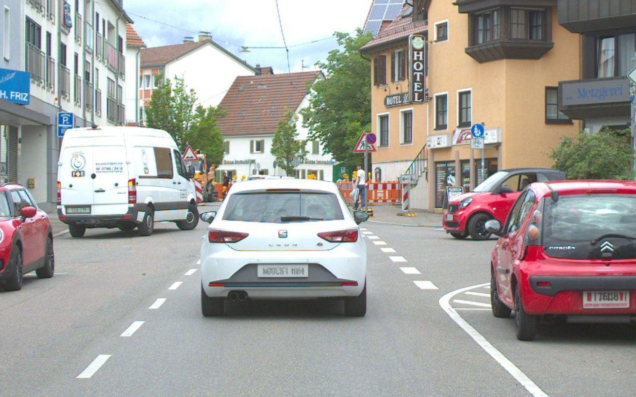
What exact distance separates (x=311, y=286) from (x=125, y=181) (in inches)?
907

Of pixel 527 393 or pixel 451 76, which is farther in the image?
pixel 451 76

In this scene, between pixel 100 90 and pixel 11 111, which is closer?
pixel 11 111

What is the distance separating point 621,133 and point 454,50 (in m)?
16.3

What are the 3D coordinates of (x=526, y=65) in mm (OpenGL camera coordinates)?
(7187, 4563, -57414)

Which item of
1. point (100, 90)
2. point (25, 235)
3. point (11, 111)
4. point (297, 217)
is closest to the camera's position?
point (297, 217)

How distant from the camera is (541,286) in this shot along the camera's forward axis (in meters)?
15.0

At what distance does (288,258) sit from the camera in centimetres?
1631

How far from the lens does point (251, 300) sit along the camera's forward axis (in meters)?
16.6

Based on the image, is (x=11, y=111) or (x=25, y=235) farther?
(x=11, y=111)

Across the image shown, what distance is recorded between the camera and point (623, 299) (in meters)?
14.8

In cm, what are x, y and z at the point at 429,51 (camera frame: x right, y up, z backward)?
(423, 552, -6282)

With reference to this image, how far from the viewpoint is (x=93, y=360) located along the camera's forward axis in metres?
13.5

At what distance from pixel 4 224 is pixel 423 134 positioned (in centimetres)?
5245

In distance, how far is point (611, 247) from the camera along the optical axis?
15.0m

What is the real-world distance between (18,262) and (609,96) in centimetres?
3103

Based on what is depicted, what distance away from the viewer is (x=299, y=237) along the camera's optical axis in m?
16.3

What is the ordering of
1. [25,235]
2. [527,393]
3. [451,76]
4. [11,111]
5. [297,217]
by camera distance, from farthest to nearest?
[451,76]
[11,111]
[25,235]
[297,217]
[527,393]

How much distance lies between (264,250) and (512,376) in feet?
14.0

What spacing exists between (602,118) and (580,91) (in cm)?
108

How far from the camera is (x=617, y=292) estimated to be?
586 inches

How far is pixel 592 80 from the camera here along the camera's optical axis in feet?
166

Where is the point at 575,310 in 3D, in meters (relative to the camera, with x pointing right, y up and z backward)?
(2.30, -1.00, -14.90)
